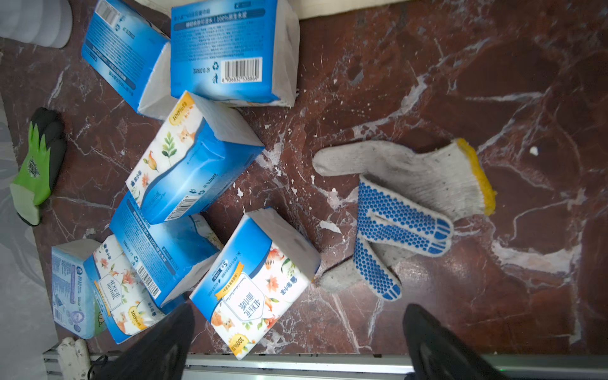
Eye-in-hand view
Splitting the photo into two halves along a vertical line through the gripper, is the tissue pack seen at column 235, row 41 found in the left or right part?
left
If the gripper moved left, as seen from its wrist camera, would that carry it toward the floral pack seen at column 205, row 145?
yes
